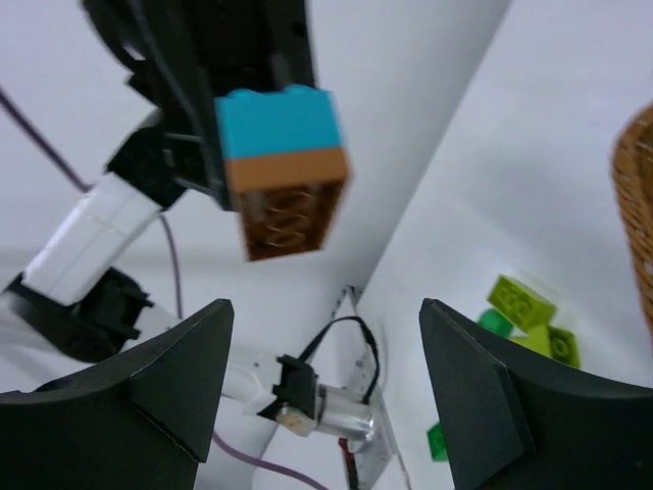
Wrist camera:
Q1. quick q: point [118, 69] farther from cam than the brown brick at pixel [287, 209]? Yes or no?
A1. Yes

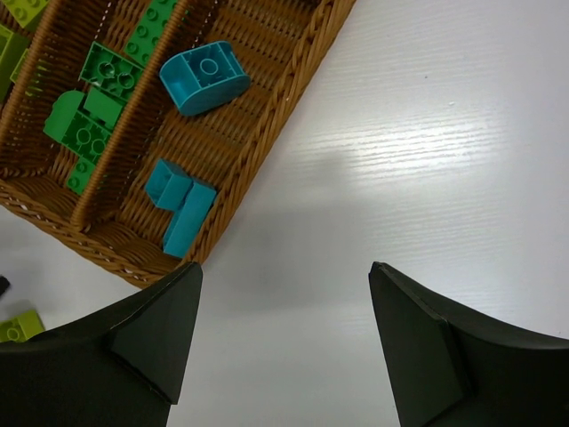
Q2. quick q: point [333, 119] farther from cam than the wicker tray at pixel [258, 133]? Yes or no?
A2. Yes

